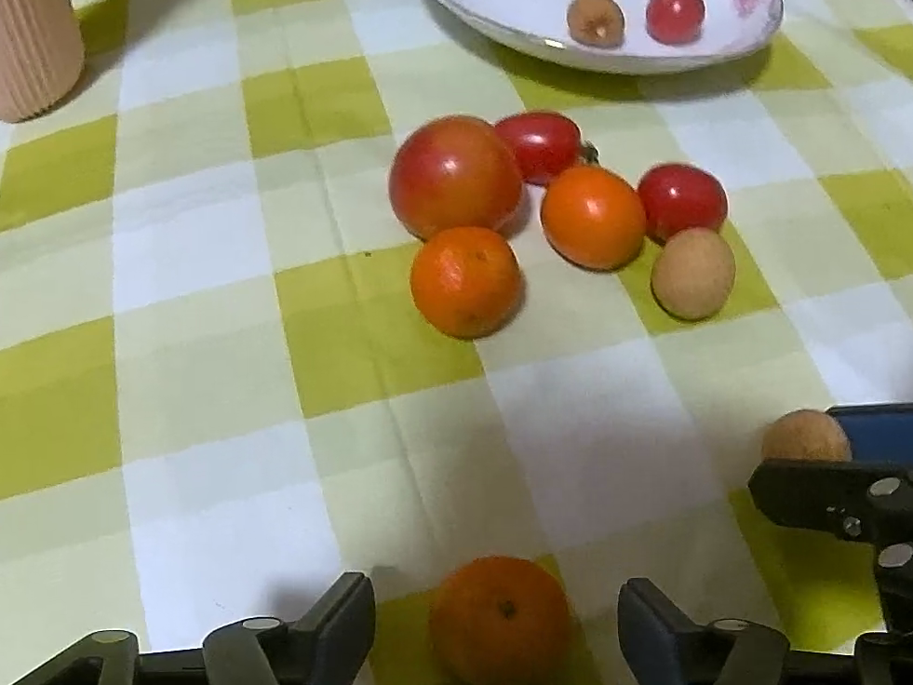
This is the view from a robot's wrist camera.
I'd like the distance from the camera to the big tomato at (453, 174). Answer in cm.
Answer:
19.9 cm
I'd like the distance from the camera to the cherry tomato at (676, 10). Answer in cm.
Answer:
26.6 cm
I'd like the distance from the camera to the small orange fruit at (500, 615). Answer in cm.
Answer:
15.2 cm
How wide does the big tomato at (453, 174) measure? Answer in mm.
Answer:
40 mm
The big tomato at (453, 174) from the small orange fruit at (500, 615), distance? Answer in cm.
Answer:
12.8 cm
